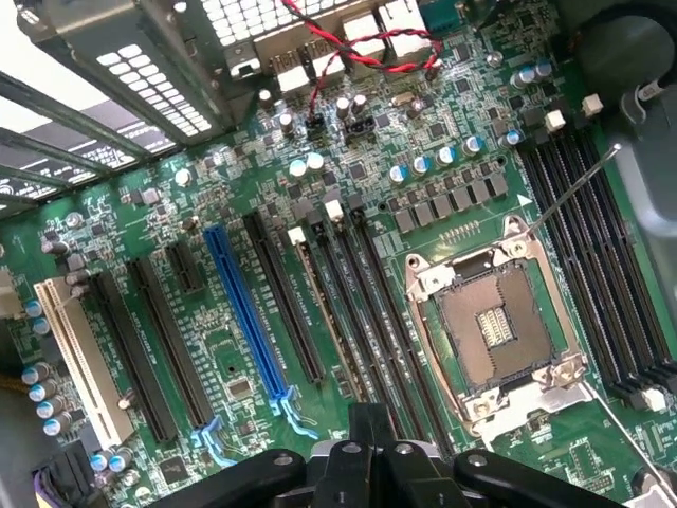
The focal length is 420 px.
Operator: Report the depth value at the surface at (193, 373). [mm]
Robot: Approximately 212 millimetres.
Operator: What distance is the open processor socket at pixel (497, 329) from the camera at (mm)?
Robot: Approximately 218 millimetres.
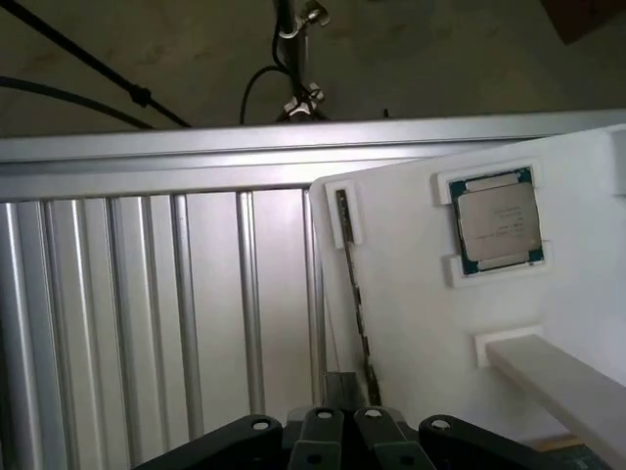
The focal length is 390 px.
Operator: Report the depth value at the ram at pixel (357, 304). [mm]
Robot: Approximately 218 millimetres.
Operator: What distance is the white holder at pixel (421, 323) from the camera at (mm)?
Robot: Approximately 225 millimetres.
